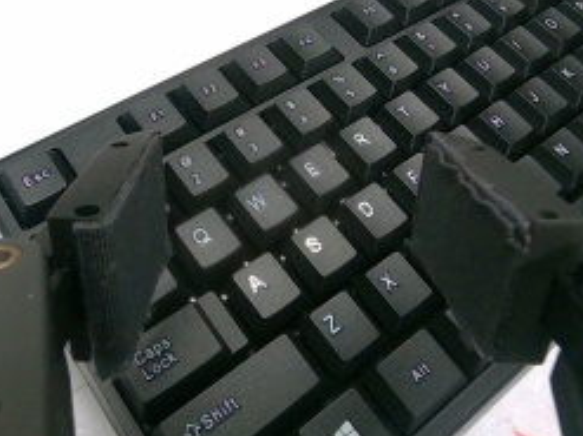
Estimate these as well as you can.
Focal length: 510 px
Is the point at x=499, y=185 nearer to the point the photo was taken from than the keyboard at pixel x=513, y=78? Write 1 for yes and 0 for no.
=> 1
